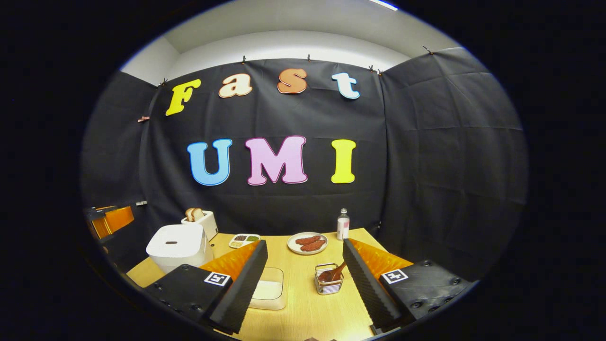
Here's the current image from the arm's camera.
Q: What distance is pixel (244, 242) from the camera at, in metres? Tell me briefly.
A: About 0.675m.
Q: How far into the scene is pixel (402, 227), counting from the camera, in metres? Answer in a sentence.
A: It's about 0.822m away.
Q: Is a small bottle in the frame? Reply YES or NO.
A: YES
